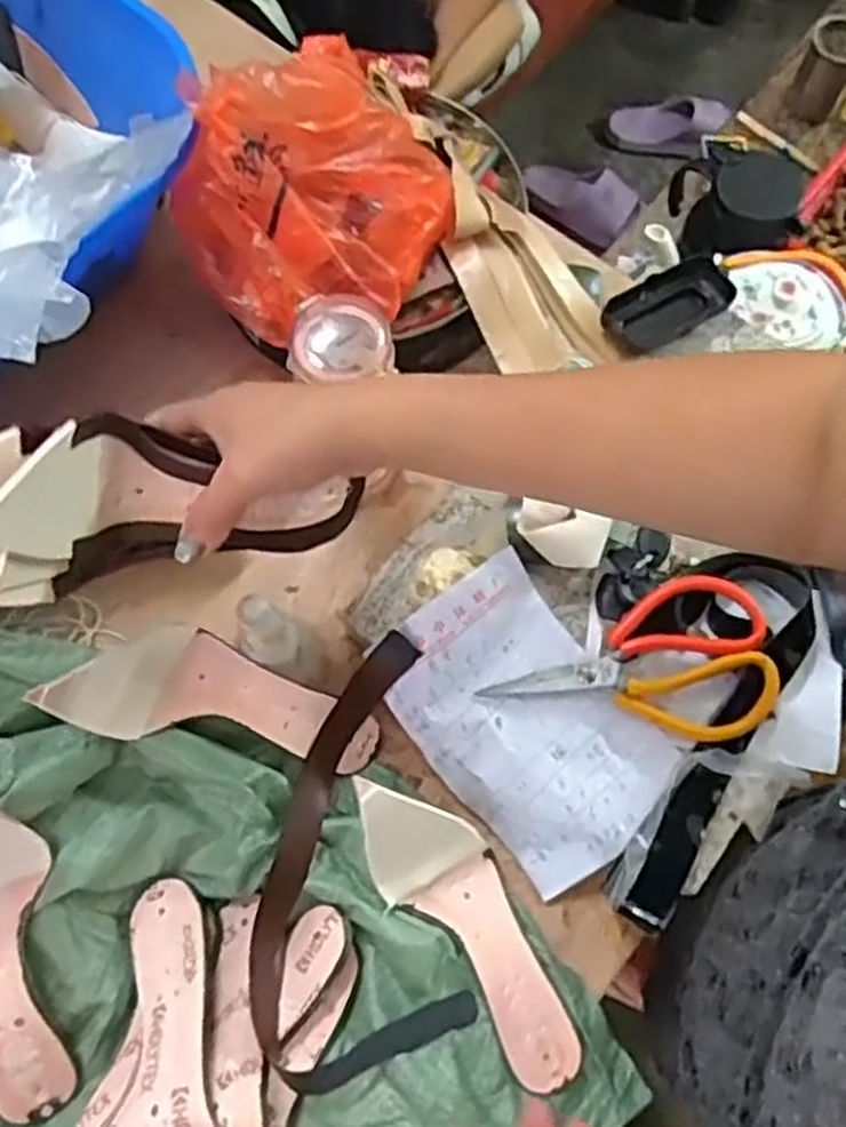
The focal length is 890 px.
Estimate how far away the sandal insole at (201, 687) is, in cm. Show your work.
Edges: (26, 693), (376, 747)
Actual size ≈ 23.2 cm
Apparent size = √((376 − 26)² + (747 − 693)²) = 354 px
Distance = focal length × actual size / apparent size = 890 × 23.2 / 354 = 58.3 cm
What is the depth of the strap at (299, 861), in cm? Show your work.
Edges: (375, 647), (439, 1039)
Actual size ≈ 26.2 cm
Apparent size = √((439 − 375)² + (1039 − 647)²) = 397 px
Distance = focal length × actual size / apparent size = 890 × 26.2 / 397 = 58.7 cm
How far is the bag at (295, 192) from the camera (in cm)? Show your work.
Edges: (208, 82), (396, 317)
Actual size ≈ 22.5 cm
Apparent size = √((396 − 208)² + (317 − 82)²) = 301 px
Distance = focal length × actual size / apparent size = 890 × 22.5 / 301 = 66.5 cm
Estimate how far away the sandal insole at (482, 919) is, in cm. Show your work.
Edges: (355, 776), (576, 1076)
Actual size ≈ 24.1 cm
Apparent size = √((576 − 355)² + (1076 − 776)²) = 373 px
Distance = focal length × actual size / apparent size = 890 × 24.1 / 373 = 57.5 cm
